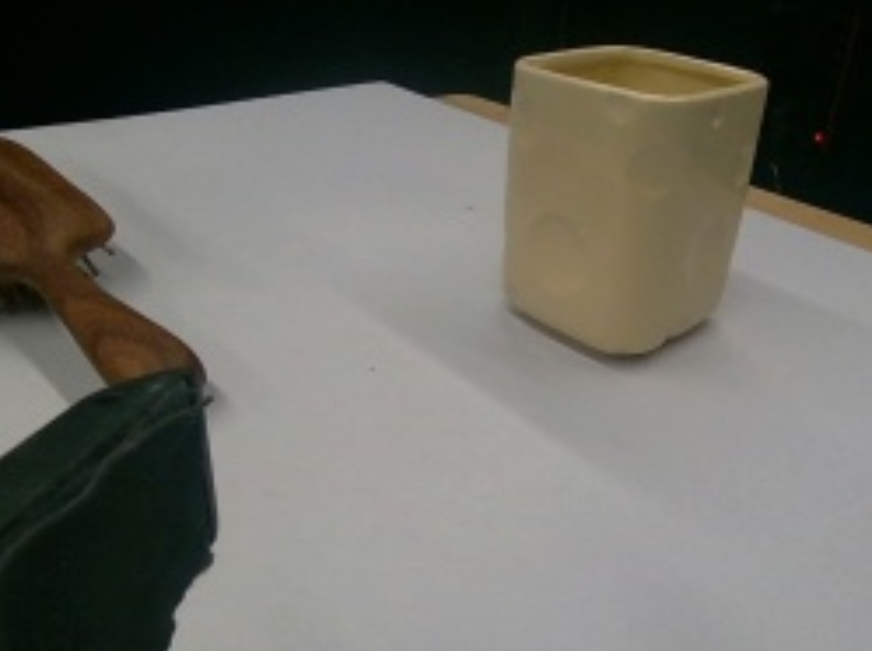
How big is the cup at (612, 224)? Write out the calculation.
True size ≈ 13.5 cm
Opposite edges: (588, 345), (647, 50)
Size in pixels = √((647 − 588)² + (345 − 50)²) = 301 px
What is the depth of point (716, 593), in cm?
21.7
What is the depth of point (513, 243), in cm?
32.7
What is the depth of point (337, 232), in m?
0.420
